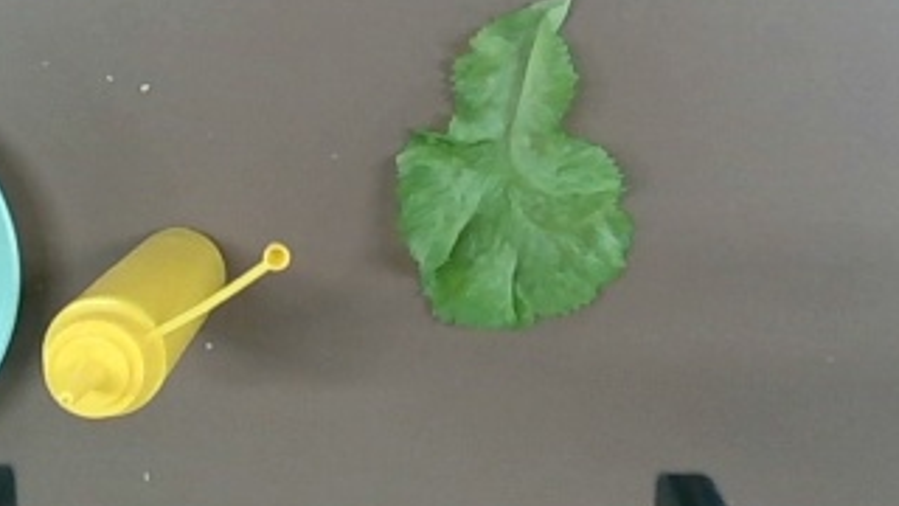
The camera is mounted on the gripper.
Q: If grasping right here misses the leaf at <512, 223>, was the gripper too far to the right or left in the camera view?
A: left
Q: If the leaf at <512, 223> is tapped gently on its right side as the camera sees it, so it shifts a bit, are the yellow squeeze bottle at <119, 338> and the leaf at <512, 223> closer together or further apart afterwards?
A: closer together
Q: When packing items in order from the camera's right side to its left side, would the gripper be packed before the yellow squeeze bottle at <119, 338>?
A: yes
